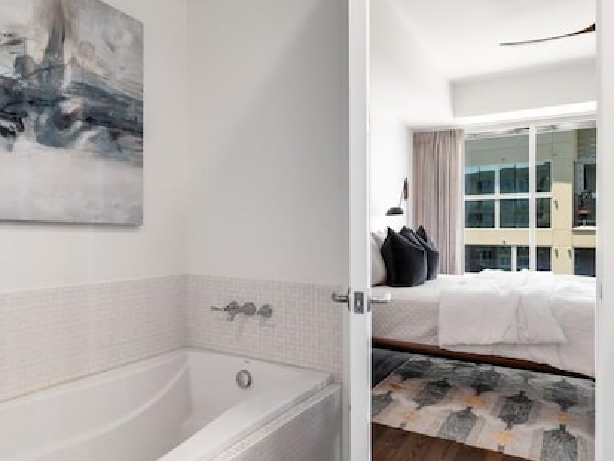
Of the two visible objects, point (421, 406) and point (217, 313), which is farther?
point (421, 406)

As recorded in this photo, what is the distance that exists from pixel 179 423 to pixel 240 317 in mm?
581

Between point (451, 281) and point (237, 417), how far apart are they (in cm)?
277

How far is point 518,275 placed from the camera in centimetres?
428

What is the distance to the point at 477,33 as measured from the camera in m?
4.35

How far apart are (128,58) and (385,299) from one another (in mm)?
1596

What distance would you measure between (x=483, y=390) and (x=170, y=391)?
6.92 ft

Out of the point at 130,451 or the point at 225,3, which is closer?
the point at 130,451

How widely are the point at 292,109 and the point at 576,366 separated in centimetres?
223

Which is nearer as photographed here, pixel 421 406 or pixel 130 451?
pixel 130 451

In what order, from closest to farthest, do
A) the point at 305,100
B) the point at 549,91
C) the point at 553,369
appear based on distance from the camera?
the point at 305,100 < the point at 553,369 < the point at 549,91

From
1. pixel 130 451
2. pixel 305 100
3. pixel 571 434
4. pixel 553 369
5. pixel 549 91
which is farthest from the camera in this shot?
pixel 549 91

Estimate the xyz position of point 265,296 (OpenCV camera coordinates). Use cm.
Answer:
(-21, 33, 226)

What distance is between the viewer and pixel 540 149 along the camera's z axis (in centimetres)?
606

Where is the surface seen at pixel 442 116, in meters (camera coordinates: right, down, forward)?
(1.56, -1.35, 5.79)

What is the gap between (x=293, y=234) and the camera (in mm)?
2215

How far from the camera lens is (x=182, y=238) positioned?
243cm

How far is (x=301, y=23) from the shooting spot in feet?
7.19

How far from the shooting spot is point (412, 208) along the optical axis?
6.28 m

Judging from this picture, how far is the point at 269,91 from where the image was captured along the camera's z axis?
7.41 feet

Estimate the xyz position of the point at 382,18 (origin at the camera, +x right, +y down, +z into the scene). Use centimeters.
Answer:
(59, -171, 388)

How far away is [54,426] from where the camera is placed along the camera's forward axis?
163cm

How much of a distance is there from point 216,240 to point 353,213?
3.70ft
